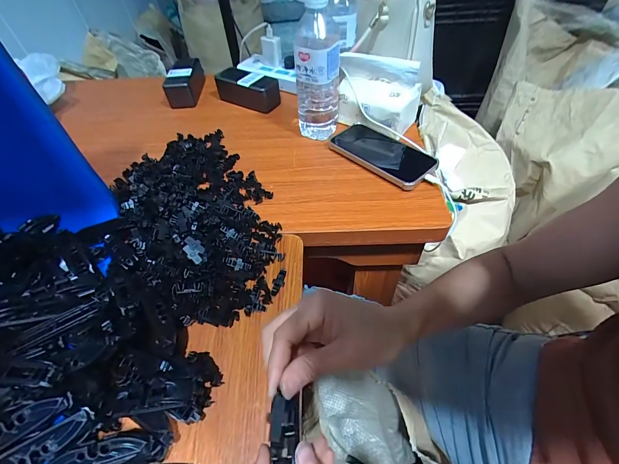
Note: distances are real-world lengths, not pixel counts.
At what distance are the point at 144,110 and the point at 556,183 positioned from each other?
0.966 metres

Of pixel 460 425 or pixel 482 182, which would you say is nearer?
pixel 460 425

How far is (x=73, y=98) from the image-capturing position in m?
0.674

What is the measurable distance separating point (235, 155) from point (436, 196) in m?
0.322

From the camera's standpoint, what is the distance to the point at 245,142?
0.554m

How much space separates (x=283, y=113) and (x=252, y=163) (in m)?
0.163

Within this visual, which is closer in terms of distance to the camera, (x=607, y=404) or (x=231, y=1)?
(x=607, y=404)

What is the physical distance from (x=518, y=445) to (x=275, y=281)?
0.293m

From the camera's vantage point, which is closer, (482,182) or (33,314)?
(33,314)

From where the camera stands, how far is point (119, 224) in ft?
1.296

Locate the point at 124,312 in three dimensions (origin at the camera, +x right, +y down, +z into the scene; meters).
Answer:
(-0.183, 0.079, 0.313)

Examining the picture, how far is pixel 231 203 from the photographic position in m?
0.442

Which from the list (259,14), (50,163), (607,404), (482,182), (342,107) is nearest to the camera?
(607,404)

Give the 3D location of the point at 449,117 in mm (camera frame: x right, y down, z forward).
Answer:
(302, -247, 679)

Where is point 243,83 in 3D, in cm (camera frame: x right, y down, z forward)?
(-12.3, -27.7, 58.7)

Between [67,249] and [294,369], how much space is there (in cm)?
30.8

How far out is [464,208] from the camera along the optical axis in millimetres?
609

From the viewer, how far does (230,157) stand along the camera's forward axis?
518 mm

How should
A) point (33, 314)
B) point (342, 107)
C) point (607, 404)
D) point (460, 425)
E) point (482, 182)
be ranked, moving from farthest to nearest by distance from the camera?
point (482, 182) → point (342, 107) → point (460, 425) → point (33, 314) → point (607, 404)

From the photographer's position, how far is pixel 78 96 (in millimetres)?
675

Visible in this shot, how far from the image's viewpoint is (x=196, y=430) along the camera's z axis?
0.278 m

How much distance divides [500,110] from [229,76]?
917mm

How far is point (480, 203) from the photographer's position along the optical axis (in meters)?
0.613
